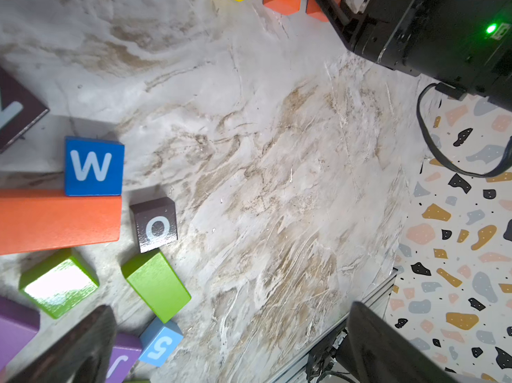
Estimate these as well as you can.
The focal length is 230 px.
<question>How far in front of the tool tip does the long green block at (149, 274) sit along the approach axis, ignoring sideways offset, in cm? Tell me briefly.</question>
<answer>6.3 cm.</answer>
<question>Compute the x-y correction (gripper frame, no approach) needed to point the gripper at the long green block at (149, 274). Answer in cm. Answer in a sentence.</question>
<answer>It's 6.1 cm to the left and 4.6 cm down.</answer>
